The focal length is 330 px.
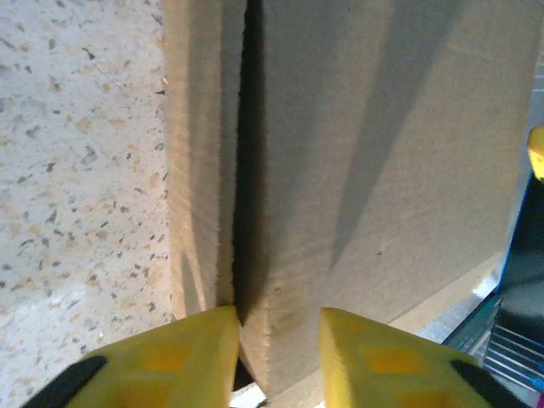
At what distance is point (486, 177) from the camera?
0.577ft

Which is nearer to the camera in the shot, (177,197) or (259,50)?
(259,50)

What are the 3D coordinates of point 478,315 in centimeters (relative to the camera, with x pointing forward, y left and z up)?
(52.3, -33.1, -17.9)

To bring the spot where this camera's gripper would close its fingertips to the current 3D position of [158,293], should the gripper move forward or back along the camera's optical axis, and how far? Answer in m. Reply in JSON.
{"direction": "forward", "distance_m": 0.028}

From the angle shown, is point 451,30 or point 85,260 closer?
point 85,260

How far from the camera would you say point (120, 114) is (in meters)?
0.097

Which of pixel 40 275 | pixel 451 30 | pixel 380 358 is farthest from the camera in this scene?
pixel 451 30

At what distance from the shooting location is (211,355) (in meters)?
0.066

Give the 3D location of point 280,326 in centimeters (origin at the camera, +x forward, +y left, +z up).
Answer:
(9.9, -0.3, -3.7)

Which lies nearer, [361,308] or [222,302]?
[222,302]

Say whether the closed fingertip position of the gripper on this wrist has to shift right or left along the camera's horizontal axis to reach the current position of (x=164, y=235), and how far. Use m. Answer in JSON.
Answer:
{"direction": "left", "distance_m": 0.039}

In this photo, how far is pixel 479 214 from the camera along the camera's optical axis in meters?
0.183

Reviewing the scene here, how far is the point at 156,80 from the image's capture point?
0.102m

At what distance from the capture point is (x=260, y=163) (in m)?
0.083

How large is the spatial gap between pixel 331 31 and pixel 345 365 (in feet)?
0.258

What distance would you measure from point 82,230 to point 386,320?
0.124 meters

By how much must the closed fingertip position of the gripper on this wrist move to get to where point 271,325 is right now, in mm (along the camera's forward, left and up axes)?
(3, 1, -1)

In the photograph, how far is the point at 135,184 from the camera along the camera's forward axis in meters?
0.105

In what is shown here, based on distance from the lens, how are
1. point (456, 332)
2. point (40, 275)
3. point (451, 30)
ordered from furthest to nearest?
point (456, 332)
point (451, 30)
point (40, 275)

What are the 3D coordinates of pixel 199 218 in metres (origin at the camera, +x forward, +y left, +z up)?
(0.096, 0.021, -0.004)

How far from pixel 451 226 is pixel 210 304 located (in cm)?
12.6

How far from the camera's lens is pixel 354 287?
0.120 m

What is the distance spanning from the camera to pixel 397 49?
0.104m

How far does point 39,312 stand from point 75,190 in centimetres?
3.8

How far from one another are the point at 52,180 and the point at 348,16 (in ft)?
0.301

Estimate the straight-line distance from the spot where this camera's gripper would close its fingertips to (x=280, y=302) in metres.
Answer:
0.006

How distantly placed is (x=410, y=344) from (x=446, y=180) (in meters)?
0.101
